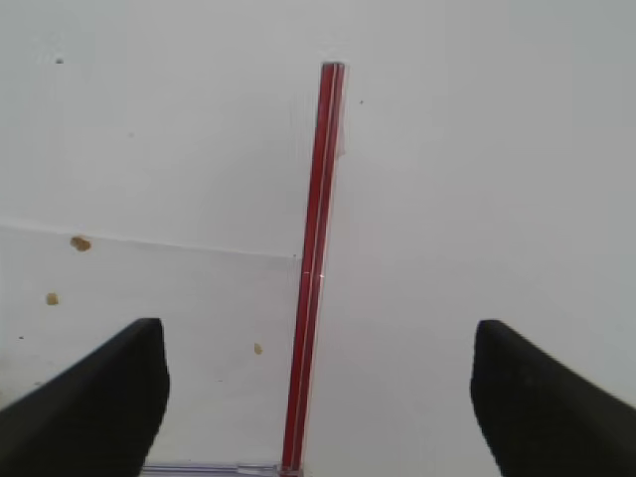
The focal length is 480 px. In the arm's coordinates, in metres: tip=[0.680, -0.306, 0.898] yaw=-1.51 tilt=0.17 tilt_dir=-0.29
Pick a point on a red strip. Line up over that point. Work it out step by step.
Red strip: pixel (332, 79)
Where the gripper would land: (303, 234)
Offset right in the picture ≈ 0.013 m
Offset up in the picture ≈ 0.073 m
Picture right, in the arm's axes = (cos(yaw), sin(yaw)) = (cos(-1.51), sin(-1.51)) = (0.061, -0.998)
Picture up, in the arm's axes = (-sin(yaw), cos(yaw)) = (0.998, 0.061)
Move = offset right × picture right + offset up × picture up = 0.013 × (0.061, -0.998) + 0.073 × (0.998, 0.061) = (0.074, -0.009) m
Goal = tip + move = (0.680, -0.306) + (0.074, -0.009) = (0.754, -0.315) m
Length of the move = √(0.074² + (-0.009)²) = 0.075 m
Lined up to begin with (within 0.02 m)? 0.075 ≥ 0.02, so no
